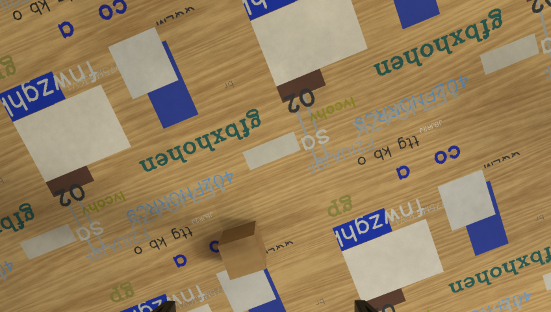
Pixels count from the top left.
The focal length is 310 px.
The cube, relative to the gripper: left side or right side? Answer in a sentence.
To reach the cube, the hand has to go left.
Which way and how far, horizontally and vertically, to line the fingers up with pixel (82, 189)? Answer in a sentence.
To center pixel (82, 189) on the tool axis, the gripper moves 0.137 m left and 0.043 m up.
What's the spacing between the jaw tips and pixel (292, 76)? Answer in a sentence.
The Euclidean distance from the gripper fingertips to pixel (292, 76) is 0.147 m.
